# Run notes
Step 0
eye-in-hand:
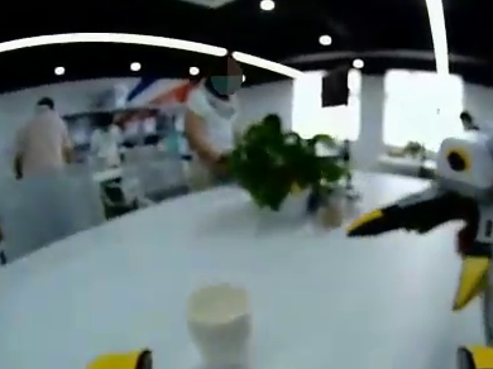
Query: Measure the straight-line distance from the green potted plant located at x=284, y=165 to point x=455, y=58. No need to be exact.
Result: 445 centimetres
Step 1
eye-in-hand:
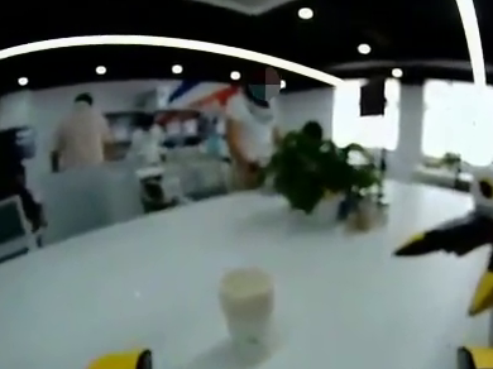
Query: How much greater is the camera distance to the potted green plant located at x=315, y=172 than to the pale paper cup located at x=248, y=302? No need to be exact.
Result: 47 centimetres
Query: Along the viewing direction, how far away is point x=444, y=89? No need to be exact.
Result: 390 centimetres
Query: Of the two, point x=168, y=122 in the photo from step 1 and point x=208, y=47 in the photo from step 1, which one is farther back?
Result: point x=168, y=122 in the photo from step 1
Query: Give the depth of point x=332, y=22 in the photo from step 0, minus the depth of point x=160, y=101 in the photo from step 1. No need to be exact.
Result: -150 centimetres
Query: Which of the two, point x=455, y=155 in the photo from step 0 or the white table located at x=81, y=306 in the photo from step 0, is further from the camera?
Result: the white table located at x=81, y=306 in the photo from step 0
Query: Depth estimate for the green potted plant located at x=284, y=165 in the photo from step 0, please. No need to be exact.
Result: 72 centimetres
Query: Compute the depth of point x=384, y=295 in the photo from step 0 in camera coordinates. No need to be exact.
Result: 40 centimetres
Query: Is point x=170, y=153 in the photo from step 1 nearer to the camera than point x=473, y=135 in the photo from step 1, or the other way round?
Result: point x=170, y=153 in the photo from step 1
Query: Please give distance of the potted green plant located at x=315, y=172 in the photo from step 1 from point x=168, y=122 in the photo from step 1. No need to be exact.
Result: 476 centimetres
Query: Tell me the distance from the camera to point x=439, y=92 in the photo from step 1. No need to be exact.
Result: 398 centimetres
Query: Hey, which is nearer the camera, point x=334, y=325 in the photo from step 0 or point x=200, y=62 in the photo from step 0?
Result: point x=334, y=325 in the photo from step 0
